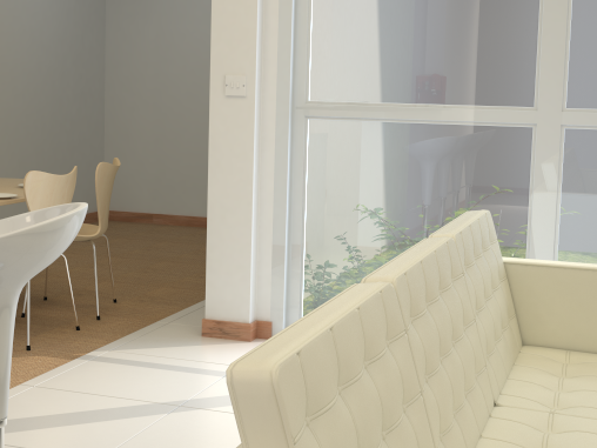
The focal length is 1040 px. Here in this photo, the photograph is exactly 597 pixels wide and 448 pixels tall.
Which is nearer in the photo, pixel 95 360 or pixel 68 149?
pixel 95 360

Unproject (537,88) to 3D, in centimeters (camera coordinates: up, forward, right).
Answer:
(66, 508, 116)

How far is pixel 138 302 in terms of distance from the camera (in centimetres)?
645

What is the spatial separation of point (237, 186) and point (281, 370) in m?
3.97

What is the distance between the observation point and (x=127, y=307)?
20.7 feet

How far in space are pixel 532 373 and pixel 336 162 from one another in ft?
7.59

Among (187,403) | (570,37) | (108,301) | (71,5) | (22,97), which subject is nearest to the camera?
(187,403)

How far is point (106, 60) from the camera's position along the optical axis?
10230mm

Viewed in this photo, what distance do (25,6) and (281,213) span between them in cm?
441

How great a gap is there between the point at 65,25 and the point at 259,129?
15.3 ft

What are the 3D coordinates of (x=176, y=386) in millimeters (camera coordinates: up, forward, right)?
(-723, 4643, -544)

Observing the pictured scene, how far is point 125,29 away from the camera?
10128 millimetres

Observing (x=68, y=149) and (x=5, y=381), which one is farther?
(x=68, y=149)

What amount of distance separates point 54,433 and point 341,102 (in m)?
2.32

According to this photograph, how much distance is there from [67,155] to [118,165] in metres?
3.76

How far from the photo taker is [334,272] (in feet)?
18.1

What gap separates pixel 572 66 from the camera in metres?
5.03

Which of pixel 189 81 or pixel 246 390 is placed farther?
pixel 189 81

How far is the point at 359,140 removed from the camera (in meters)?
5.38

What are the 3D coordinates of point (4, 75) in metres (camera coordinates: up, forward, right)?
(1.24, 8.59, -2.46)

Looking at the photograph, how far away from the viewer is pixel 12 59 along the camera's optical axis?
869 centimetres

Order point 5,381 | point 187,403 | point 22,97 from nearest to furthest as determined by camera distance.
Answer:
point 5,381 < point 187,403 < point 22,97

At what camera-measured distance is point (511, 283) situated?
3705 millimetres
